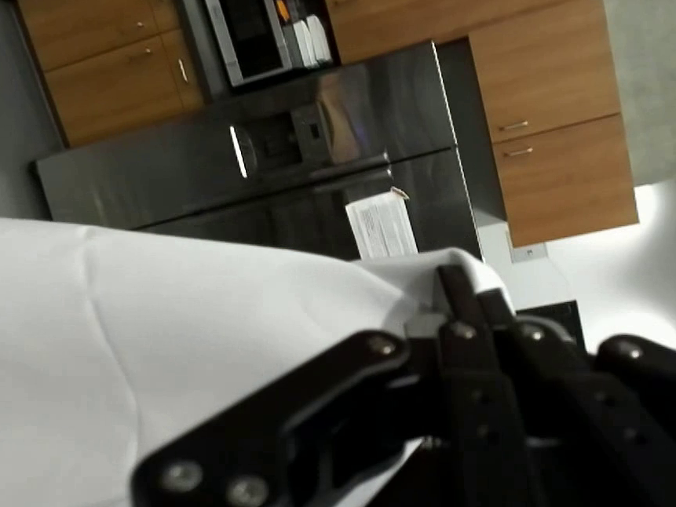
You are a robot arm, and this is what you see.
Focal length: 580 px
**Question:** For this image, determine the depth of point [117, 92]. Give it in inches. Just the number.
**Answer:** 90.8

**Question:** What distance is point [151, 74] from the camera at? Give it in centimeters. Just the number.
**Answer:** 226.2

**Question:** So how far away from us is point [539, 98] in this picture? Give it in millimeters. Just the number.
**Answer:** 2012

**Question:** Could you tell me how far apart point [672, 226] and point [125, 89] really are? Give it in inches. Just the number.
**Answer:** 122.1

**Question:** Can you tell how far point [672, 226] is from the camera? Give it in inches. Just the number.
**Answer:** 133.7

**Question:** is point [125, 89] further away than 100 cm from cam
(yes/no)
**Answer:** yes

